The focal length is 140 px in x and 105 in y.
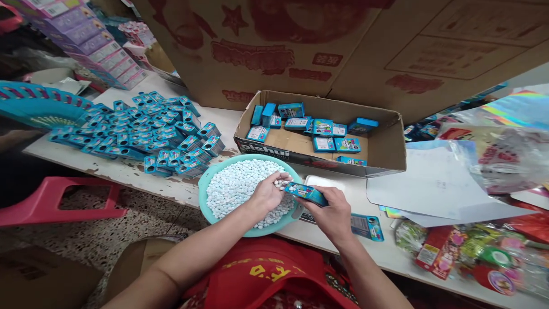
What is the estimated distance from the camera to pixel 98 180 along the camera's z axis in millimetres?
1010

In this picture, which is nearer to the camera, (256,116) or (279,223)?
(279,223)

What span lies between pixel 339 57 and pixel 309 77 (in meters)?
0.096

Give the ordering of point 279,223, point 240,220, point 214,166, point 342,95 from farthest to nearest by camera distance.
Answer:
point 342,95 > point 214,166 > point 279,223 > point 240,220

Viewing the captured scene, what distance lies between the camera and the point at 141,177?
0.510 metres

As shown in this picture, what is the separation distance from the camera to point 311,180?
53.6 centimetres

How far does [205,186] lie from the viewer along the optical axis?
417 mm

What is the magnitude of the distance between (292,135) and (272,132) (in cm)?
9.6

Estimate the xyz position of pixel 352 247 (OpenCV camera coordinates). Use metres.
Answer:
(0.130, 0.208, 0.250)

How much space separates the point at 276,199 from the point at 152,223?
4.112 ft

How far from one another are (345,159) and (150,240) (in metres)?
1.394

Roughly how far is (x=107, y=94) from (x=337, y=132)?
3.591 ft

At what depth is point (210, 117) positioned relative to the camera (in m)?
0.680

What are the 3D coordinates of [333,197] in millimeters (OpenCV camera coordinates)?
(111, 108, 283)

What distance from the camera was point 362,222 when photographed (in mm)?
448

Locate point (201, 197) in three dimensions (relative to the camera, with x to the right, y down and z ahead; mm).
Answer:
(-216, 166, 403)

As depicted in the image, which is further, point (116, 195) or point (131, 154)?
point (116, 195)

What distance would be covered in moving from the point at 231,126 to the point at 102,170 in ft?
1.821

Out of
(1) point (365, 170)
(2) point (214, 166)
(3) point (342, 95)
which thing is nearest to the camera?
(2) point (214, 166)

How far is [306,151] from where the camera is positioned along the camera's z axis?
61.7 centimetres

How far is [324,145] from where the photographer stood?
23.57 inches

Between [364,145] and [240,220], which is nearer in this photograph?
[240,220]

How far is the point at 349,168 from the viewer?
1.848 ft
